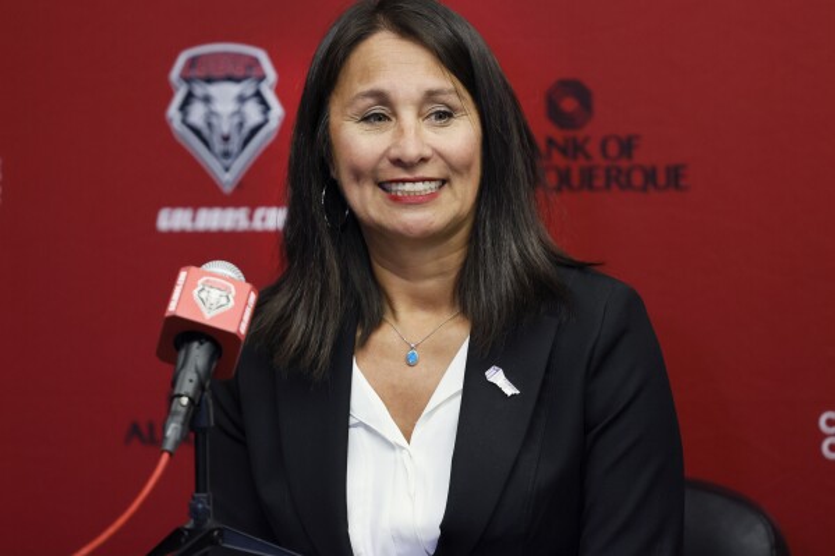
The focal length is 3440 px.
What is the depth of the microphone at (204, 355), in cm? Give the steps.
Opposite edges: (225, 261), (164, 452)
True size across the view ≈ 15.9 cm
Size in pixels = √((225 - 164)² + (452 - 261)²) = 201 px
Distance from the camera = focal length × true size / size in pixels = 3440 × 15.9 / 201 = 272.1 cm
